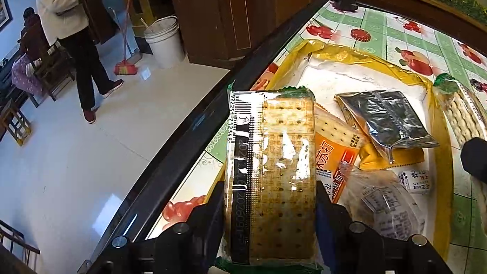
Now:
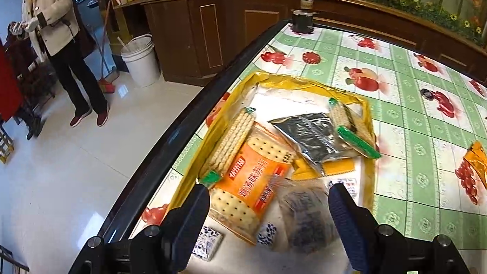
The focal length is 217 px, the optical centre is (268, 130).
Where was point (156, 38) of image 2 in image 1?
[181, 19]
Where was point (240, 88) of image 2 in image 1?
[292, 58]
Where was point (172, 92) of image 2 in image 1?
[197, 74]
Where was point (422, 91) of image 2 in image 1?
[471, 81]
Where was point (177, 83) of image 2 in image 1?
[202, 65]
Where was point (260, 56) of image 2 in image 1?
[306, 29]
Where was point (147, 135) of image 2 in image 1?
[170, 117]
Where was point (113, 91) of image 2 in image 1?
[135, 73]
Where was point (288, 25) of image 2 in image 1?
[330, 2]
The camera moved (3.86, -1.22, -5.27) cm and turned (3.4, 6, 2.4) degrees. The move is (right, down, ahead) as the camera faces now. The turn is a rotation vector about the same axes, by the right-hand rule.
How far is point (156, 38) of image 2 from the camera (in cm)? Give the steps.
Match in image 1: (181, 19)
Lens distortion: too large to triangulate
Estimated depth ≈ 136.9 cm
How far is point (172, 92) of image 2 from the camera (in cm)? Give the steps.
Match in image 1: (197, 74)
Lens distortion: too large to triangulate
Estimated depth ≈ 156.6 cm
